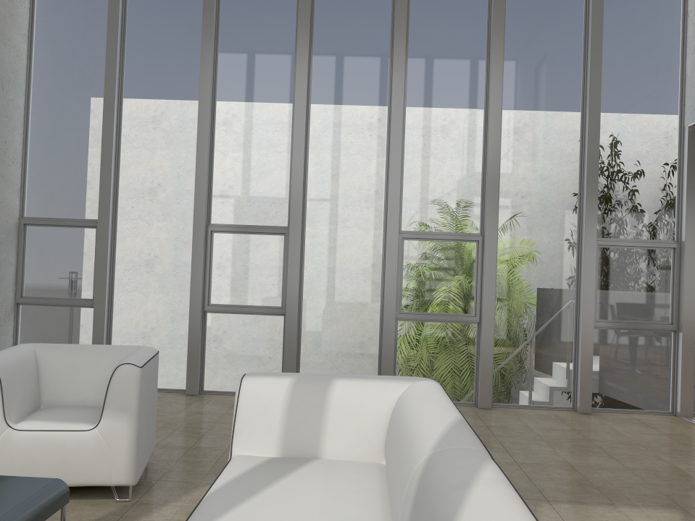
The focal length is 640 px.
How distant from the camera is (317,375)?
299cm

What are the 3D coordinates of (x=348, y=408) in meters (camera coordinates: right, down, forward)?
(0.00, 0.66, 2.87)

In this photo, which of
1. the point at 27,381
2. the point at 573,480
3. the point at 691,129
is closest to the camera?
the point at 27,381

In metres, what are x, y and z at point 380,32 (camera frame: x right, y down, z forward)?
(0.31, -2.19, 6.18)

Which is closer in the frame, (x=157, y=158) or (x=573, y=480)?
(x=573, y=480)

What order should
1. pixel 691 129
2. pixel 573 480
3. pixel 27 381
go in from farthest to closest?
pixel 691 129, pixel 573 480, pixel 27 381

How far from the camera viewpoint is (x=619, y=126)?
6.09 m

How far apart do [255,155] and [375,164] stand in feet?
3.80

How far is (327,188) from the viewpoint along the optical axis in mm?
6149

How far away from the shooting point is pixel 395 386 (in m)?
2.91

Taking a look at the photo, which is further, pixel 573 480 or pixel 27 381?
pixel 573 480

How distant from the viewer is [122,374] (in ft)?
10.5

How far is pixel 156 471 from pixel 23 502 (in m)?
1.66

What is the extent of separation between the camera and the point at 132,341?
616 centimetres

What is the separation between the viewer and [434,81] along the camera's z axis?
615cm

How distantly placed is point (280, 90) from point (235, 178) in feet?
3.11

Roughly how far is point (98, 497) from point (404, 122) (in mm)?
4240

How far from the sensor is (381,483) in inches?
98.7

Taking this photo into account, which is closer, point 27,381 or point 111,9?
point 27,381

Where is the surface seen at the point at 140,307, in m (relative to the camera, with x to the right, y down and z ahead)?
(-1.99, 0.45, 6.17)

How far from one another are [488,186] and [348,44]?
191cm

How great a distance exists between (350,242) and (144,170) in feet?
6.92

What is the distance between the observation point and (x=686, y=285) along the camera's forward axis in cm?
593
